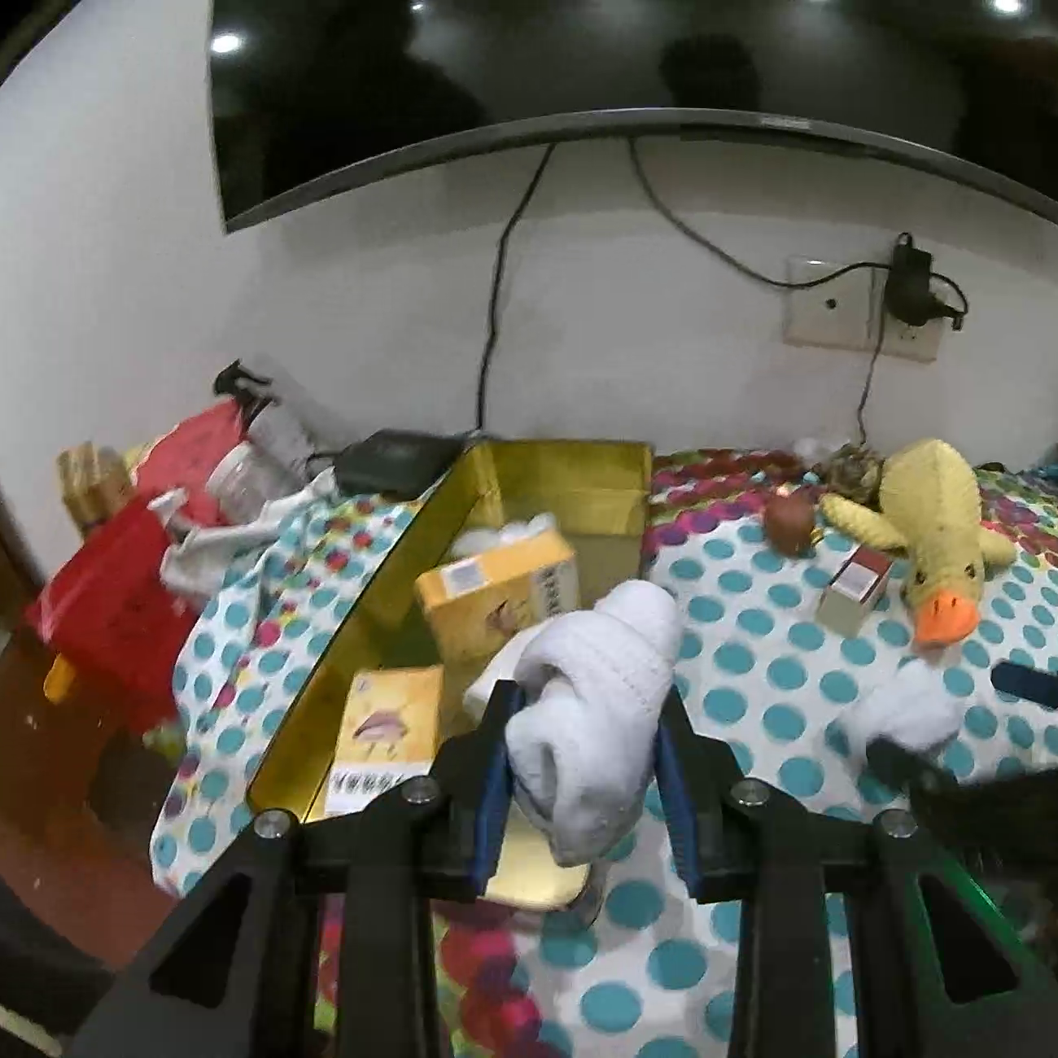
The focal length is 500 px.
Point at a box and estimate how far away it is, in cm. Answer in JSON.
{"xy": [477, 601], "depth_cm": 26.5}
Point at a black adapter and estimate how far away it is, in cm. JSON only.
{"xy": [907, 295], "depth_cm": 31.9}
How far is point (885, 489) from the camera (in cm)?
35.2
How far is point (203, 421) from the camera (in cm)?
47.2
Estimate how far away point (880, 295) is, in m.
0.358
